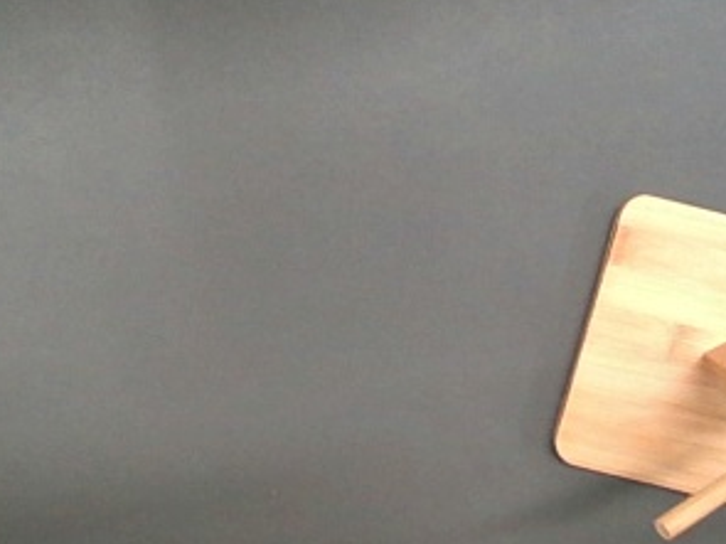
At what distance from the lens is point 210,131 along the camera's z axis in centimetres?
55.6

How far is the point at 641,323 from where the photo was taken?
555 millimetres

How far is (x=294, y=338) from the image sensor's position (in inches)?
22.35

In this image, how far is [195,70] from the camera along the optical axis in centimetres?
55.2

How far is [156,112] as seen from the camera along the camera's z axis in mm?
555

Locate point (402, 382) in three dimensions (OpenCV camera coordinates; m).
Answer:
(0.023, 0.067, 0.570)

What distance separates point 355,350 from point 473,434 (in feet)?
0.287

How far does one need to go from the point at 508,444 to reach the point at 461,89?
0.211 meters

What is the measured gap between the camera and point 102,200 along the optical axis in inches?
22.09

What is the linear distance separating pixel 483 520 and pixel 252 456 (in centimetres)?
14.7

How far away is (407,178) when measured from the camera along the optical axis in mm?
557

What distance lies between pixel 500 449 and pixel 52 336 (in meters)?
0.280

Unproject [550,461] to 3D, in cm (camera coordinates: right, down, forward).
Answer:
(11.3, 11.5, 57.4)

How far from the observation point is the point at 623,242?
55.0cm

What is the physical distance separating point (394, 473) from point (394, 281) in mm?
117

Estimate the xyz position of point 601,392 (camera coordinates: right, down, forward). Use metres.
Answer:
(0.140, 0.071, 0.562)

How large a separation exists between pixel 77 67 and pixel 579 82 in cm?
28.8

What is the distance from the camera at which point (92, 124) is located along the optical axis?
55.6cm
